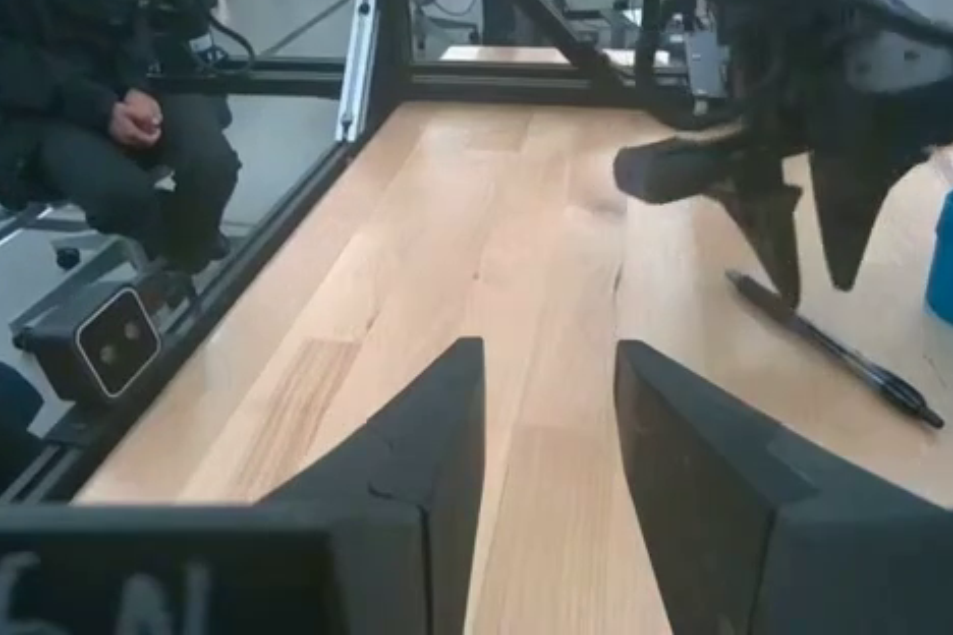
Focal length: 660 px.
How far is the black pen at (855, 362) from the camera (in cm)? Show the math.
True size ≈ 14.2 cm
Opposite edges: (728, 271), (943, 425)
Size in pixels = √((943 - 728)² + (425 - 271)²) = 264 px
Depth = focal length · true size / size in pixels = 660 · 14.2 / 264 = 35.5 cm
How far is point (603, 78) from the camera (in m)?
0.641
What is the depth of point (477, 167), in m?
0.555
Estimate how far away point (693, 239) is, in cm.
45.2
